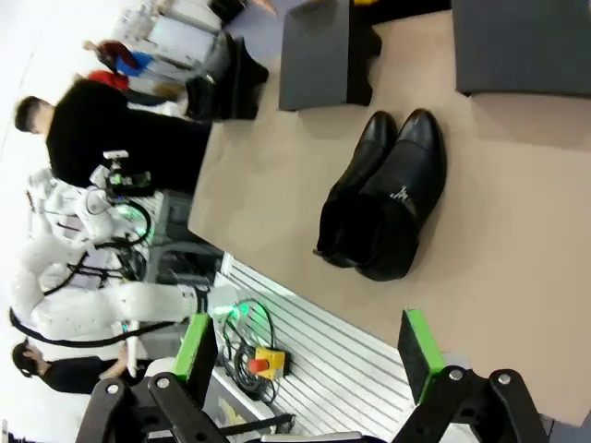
- Please report the distance between the lens and the point at column 507, row 233. [centimetres] A rough figure will do. Answer in a sentence.
- The z-distance from the camera to the point at column 507, row 233 is 38 cm.
- I'm trying to tell which is farther from the camera, the point at column 426, row 141 or the point at column 302, row 310. Answer in a sentence.
- Ranking the point at column 426, row 141 and the point at column 302, row 310 by depth, the farther comes out as the point at column 302, row 310.
- Relative to the camera, is the point at column 454, row 332 nearer than the point at column 310, row 373? Reply YES or NO.
- YES.
- distance from camera to the point at column 135, row 254 in centimetres? A rough figure will do. Answer in a sentence.
- Measured from the camera, the point at column 135, row 254 is 210 cm away.
